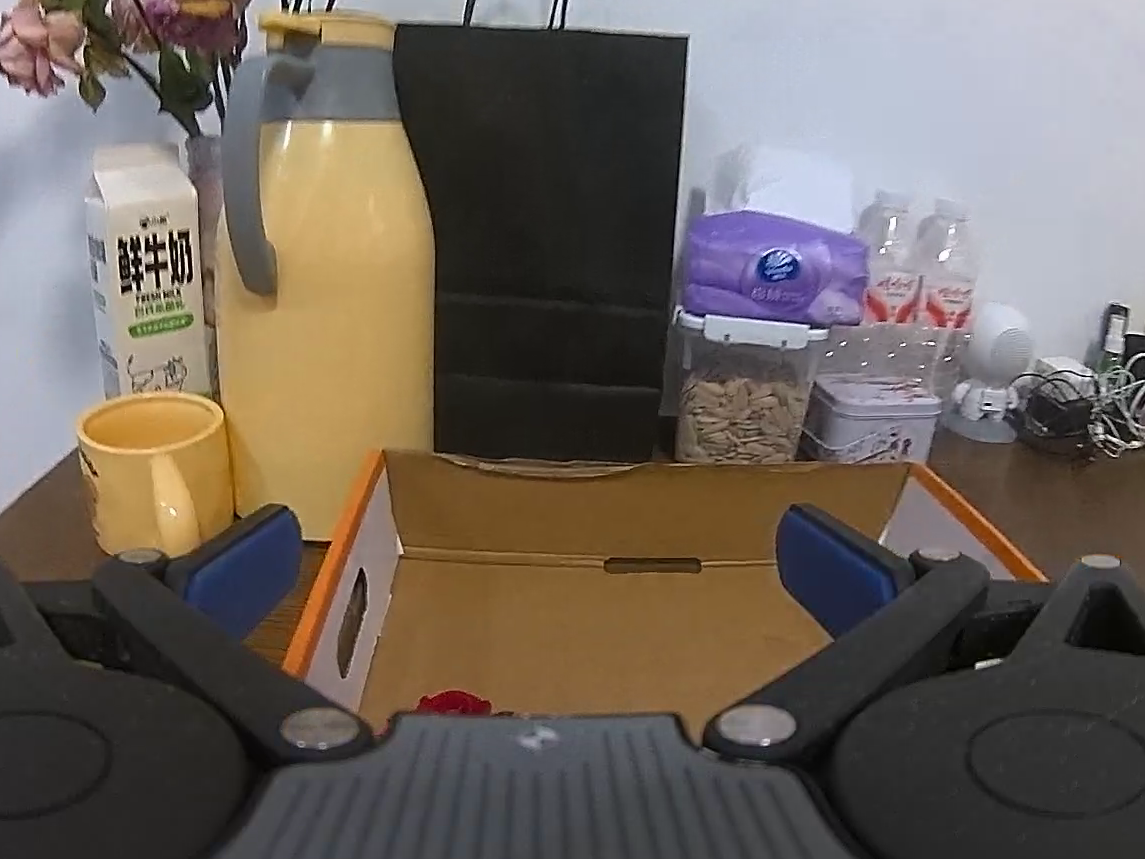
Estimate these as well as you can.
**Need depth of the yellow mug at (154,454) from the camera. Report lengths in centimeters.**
36.6 cm.

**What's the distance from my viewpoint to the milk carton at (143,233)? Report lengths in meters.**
0.466 m.

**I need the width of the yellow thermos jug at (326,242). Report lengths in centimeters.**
13.0 cm.

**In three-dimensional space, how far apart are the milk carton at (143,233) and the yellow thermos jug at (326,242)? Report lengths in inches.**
7.0 in.

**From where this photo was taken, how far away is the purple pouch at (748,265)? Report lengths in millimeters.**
526 mm.

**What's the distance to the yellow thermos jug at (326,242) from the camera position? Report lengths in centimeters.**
39.3 cm.

